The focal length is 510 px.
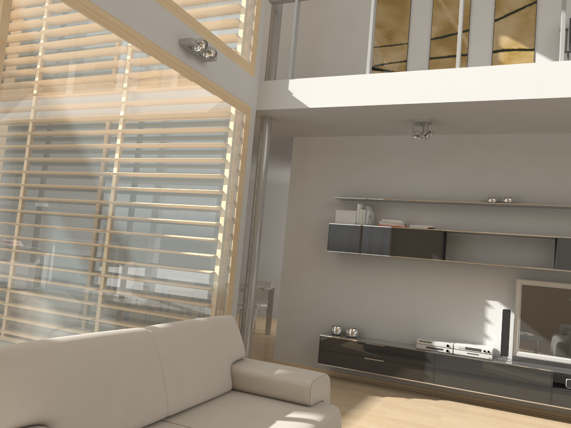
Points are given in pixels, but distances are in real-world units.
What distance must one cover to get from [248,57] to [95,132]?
219 centimetres

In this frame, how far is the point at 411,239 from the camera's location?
5141 millimetres

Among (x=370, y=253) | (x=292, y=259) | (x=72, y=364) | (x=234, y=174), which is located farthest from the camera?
(x=292, y=259)

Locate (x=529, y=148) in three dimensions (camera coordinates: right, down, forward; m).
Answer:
(2.44, -0.66, 5.07)

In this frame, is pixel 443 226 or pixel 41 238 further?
pixel 443 226

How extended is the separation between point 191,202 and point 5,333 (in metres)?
1.81

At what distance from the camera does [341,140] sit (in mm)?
5883

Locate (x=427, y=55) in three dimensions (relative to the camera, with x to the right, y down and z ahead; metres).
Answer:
(1.57, -1.75, 5.59)

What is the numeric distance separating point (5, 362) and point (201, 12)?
3.26 m

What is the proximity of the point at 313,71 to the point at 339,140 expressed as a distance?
0.95m

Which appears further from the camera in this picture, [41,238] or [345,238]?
[345,238]

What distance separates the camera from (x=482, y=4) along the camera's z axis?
5413mm

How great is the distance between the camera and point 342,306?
18.6 ft

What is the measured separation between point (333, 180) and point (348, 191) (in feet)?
0.75

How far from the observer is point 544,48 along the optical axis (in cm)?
512

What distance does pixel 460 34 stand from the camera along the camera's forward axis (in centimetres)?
443

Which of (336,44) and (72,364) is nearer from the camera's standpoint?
(72,364)

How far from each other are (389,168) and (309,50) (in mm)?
1815

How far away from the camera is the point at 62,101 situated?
2938mm

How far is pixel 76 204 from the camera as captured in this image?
307cm

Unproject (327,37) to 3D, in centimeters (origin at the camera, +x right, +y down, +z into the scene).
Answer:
(51, -212, 611)

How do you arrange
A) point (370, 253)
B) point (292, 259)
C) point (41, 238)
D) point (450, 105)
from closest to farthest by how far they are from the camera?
point (41, 238) → point (450, 105) → point (370, 253) → point (292, 259)

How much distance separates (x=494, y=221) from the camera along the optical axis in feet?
16.8
